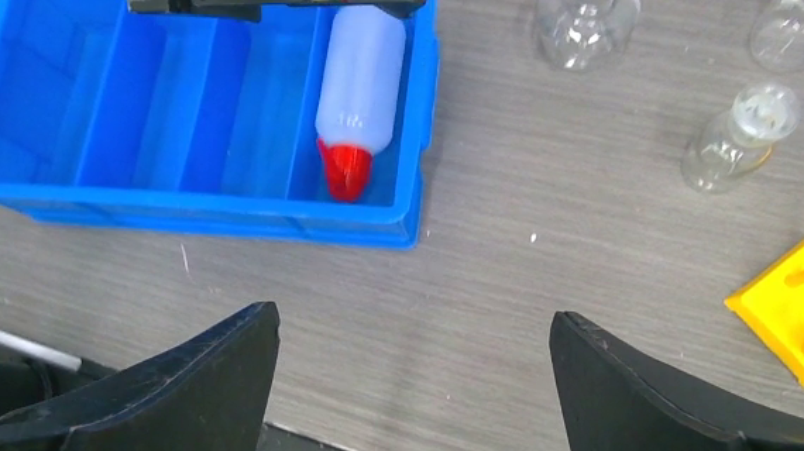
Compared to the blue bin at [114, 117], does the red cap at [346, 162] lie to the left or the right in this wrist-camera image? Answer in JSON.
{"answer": "right"}

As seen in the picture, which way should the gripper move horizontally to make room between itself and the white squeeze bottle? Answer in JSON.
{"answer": "right"}

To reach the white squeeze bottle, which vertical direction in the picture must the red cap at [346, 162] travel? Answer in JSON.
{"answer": "up"}

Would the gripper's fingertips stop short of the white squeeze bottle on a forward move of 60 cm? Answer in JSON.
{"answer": false}

